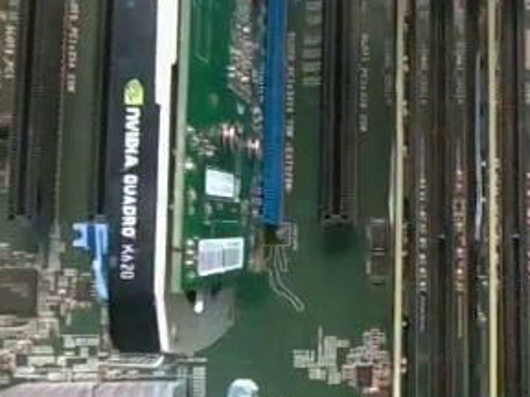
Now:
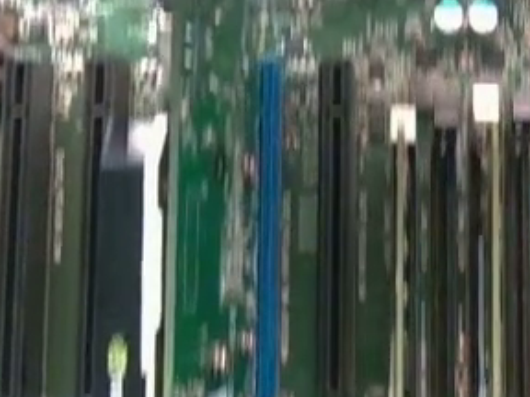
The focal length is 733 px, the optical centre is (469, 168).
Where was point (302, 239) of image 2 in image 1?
[306, 76]
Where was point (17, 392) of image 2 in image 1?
[32, 208]
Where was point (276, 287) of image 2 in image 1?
[281, 121]
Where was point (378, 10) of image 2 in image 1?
out of view
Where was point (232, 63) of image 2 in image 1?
out of view
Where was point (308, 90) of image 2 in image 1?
out of view
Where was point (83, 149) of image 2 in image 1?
out of view
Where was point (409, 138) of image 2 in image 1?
out of view
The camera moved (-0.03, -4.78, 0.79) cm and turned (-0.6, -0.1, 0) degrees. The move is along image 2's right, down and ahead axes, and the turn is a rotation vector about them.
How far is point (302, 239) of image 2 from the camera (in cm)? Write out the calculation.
In image 1: (306, 76)
Lens distortion: small
With the camera's turn undone = (306, 76) rotated by (0.6, 0.1, 0) degrees = (307, 68)
Shift in y = 68 − 239 = -171 px
Pixels from centre = 68 − 168 = -100 px
Depth = (focal length × move down − pixels from centre × move ahead) / shift = (733 × (-4.78) − (-100) × 0.79) / (-171) = (-3503.74 − (-79)) / (-171) = -3424.74 / (-171) = 20.0 cm
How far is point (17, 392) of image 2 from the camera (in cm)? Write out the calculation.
In image 1: (32, 208)
Lens distortion: too large to triangulate
Depth by eye ≈ 18.1 cm
